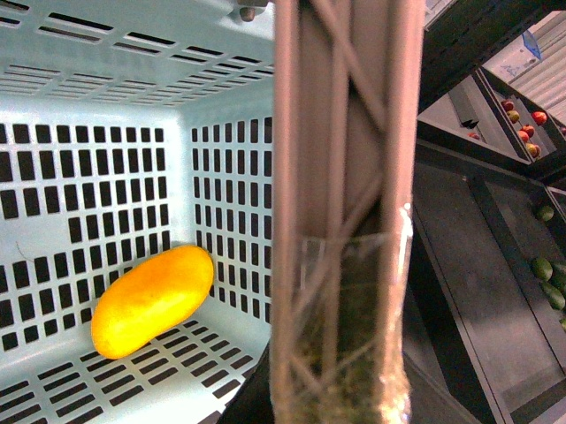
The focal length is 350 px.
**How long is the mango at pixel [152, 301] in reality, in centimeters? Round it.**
11 cm, roughly.

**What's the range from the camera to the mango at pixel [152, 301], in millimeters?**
It's roughly 280 mm from the lens.

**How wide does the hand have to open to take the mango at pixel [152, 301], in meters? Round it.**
My estimate is 0.06 m.

